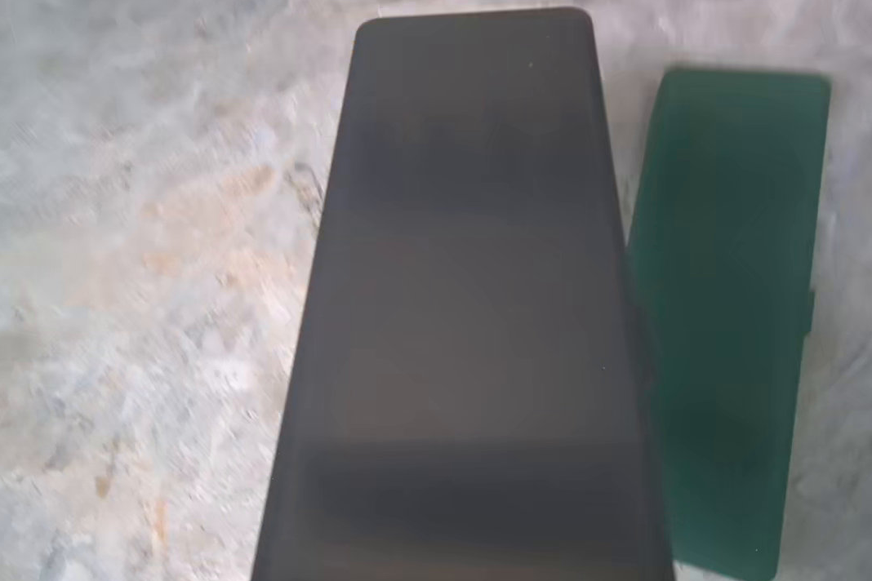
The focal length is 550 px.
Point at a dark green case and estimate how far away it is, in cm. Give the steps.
Position in the image: (736, 139)
Endpoints: (696, 564), (737, 71)
Size in pixels = sqrt((737 - 696)**2 + (564 - 71)**2) = 495 px
True size ~ 20.0 cm
Depth = focal length * true size / size in pixels = 550 * 20.0 / 495 = 22.2 cm
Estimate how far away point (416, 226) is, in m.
0.12
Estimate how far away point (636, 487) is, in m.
0.09
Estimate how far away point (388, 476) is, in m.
0.10
